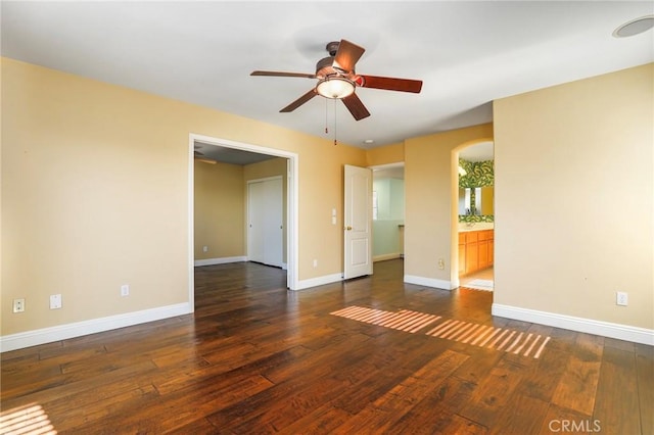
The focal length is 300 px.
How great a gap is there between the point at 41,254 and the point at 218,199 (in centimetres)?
475

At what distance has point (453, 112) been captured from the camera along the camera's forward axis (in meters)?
3.91

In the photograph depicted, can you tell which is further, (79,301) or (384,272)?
(384,272)

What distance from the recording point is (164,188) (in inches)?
137

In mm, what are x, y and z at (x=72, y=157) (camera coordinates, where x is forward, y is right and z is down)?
(2918, -2456, -576)

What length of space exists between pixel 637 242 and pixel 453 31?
256cm

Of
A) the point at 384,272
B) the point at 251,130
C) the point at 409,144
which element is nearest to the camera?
the point at 251,130

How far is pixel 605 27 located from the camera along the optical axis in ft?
7.09

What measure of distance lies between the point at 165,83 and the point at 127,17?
1.06 m

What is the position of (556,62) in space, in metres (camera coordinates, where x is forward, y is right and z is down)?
(2.67, 2.02, -1.37)

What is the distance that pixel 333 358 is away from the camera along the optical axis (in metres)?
2.48

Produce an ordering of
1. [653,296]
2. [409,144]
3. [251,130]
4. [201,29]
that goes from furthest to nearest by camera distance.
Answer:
[409,144] → [251,130] → [653,296] → [201,29]

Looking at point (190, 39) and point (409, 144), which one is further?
point (409, 144)

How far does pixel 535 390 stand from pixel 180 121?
419 cm

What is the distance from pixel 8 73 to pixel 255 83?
209cm

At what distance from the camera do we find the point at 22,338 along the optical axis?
266 centimetres

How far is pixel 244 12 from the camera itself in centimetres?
201

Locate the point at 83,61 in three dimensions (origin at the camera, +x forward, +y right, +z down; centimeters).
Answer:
(267, -215, -137)

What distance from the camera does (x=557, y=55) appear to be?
2.55 metres

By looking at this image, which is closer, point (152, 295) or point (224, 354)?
point (224, 354)

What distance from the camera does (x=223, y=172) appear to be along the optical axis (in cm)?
752

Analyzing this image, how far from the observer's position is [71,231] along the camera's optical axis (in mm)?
2908

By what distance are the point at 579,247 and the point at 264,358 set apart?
3.21m
